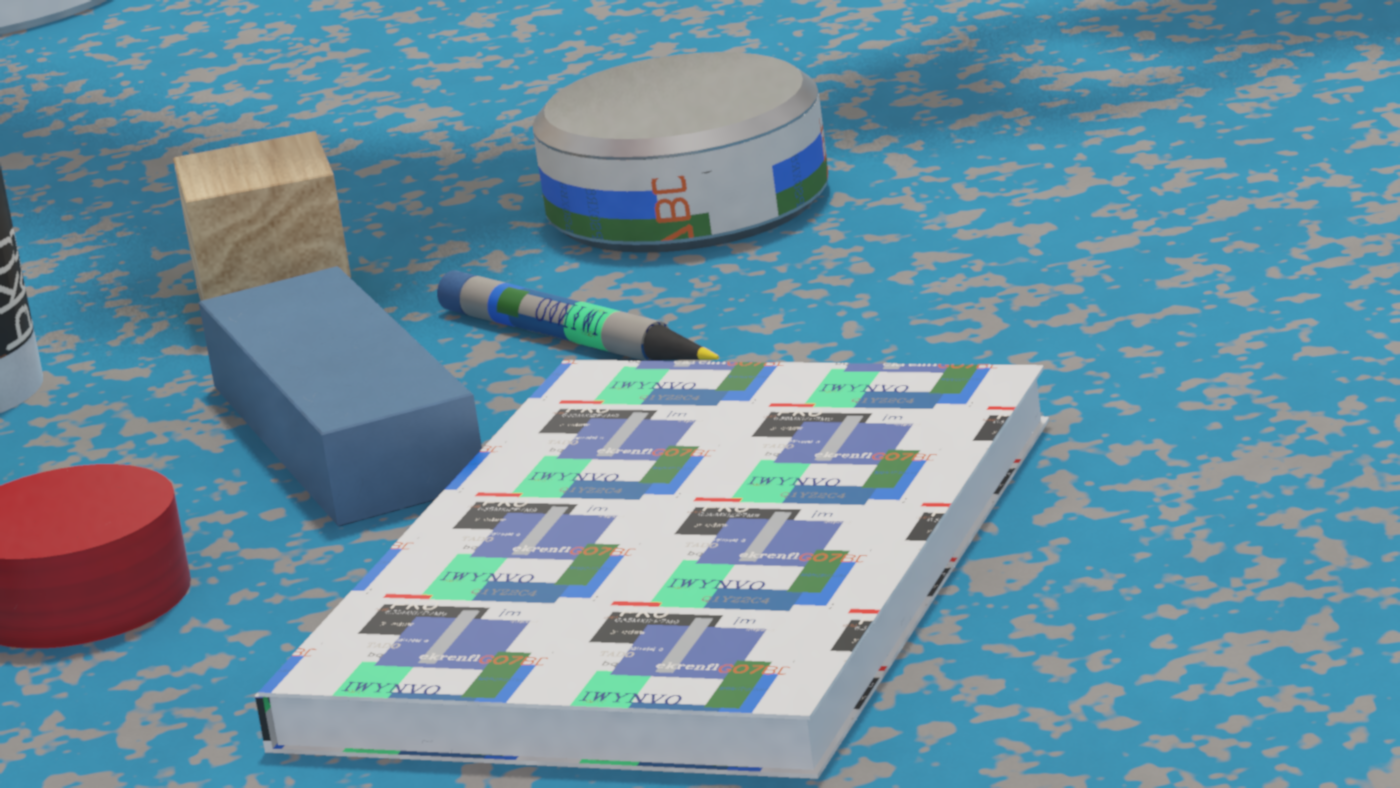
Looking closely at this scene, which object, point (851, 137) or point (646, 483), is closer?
point (646, 483)

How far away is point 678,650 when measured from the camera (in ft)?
3.08

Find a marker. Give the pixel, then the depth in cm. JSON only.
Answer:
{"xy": [566, 319], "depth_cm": 115.7}

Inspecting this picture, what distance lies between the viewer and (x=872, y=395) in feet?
3.48

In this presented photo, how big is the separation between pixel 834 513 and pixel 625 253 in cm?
24.5

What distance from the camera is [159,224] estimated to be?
130.4cm

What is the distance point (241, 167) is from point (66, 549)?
222 mm

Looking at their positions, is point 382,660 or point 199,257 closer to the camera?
point 382,660

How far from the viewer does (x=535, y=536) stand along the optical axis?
100.6cm

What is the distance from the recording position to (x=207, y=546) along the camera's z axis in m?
1.06

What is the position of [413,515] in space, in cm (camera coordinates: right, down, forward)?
(-7.2, 3.1, 106.6)

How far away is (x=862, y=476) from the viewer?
1.01m

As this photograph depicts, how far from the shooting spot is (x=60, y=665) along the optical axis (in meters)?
1.01

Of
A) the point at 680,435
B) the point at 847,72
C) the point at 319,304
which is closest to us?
the point at 680,435

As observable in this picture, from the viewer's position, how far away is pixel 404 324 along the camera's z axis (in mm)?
1195

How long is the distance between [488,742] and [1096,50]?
1.587 ft

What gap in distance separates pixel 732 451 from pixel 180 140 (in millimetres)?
397

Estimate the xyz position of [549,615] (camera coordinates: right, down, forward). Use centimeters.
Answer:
(-3.4, 5.1, 96.4)
